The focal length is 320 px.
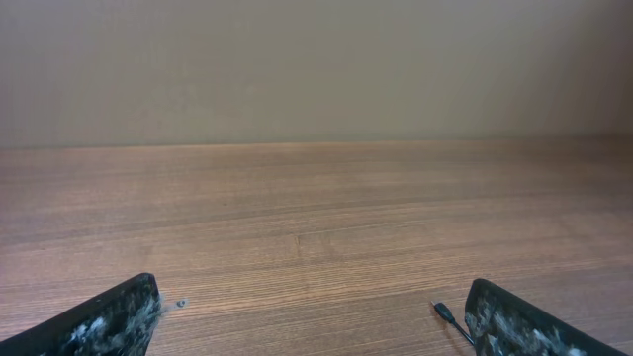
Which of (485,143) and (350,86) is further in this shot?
(485,143)

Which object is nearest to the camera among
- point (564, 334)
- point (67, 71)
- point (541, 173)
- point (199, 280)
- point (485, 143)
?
point (564, 334)

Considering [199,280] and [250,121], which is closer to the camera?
[199,280]

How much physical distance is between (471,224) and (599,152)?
0.502 meters

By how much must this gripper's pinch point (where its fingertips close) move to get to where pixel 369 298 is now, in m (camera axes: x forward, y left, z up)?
(0.216, -0.052, -0.082)

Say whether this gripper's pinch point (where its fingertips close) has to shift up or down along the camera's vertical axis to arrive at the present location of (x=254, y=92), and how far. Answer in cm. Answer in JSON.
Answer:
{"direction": "up", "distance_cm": 19.1}

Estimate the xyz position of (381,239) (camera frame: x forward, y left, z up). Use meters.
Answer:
(0.389, -0.078, -0.074)

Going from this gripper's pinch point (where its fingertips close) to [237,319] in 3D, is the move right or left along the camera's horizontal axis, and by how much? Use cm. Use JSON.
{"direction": "left", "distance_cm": 6.9}

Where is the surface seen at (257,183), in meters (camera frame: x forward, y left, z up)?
(0.484, 0.090, -0.007)

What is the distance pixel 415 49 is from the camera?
604 millimetres

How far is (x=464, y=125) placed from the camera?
2.326 ft

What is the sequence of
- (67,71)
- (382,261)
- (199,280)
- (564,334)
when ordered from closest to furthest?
(564,334) < (199,280) < (382,261) < (67,71)

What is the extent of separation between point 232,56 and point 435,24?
373mm

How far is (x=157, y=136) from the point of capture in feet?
1.920

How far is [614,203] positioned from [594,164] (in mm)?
166

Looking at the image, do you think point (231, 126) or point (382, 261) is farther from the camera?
point (231, 126)

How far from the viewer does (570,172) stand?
592 millimetres

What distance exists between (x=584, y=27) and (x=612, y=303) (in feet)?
1.959

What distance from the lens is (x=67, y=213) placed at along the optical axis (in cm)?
39.3

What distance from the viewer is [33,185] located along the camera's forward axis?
441 mm

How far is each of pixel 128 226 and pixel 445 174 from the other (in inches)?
18.98

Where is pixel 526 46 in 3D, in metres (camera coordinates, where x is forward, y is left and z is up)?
(0.646, -0.427, 0.269)

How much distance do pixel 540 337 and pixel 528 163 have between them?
2.171ft

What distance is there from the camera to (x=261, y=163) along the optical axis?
1.783ft

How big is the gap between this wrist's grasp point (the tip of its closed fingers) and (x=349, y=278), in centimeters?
25.0

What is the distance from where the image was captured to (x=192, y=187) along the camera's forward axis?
46.4cm

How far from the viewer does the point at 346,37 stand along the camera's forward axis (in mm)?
568
